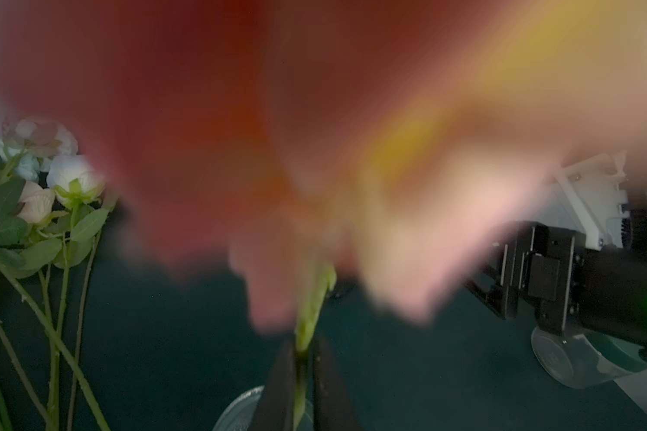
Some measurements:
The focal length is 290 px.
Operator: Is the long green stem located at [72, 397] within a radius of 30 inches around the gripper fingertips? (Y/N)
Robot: Y
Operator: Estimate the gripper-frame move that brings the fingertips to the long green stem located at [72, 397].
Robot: left: 8.9 inches / down: 8.2 inches / forward: 4.2 inches
